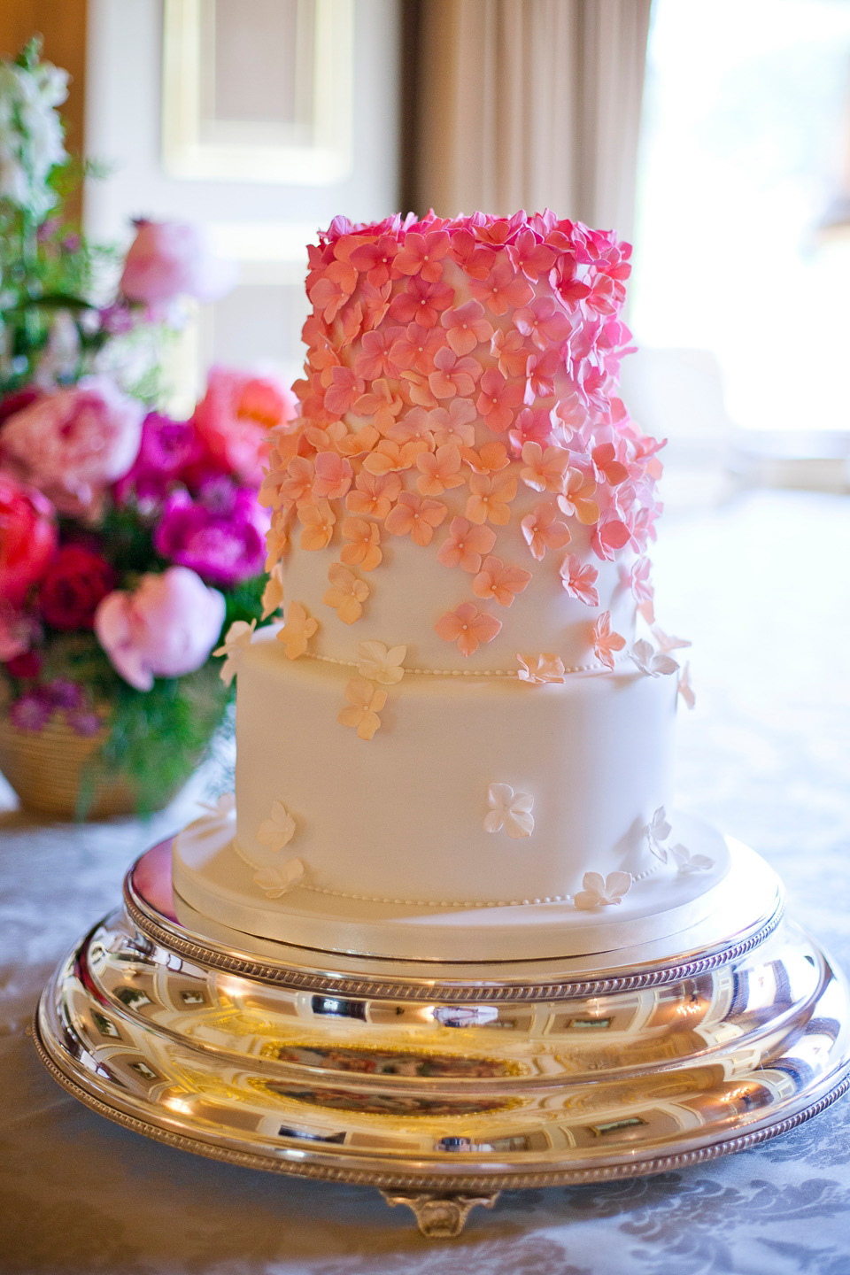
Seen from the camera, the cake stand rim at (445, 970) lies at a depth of 93.1 centimeters.
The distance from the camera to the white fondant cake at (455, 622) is 96.5 centimeters.
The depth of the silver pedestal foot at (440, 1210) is 89.4 centimeters.
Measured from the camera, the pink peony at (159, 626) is 129.0 centimeters away.
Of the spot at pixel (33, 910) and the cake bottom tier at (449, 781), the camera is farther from the spot at pixel (33, 910).
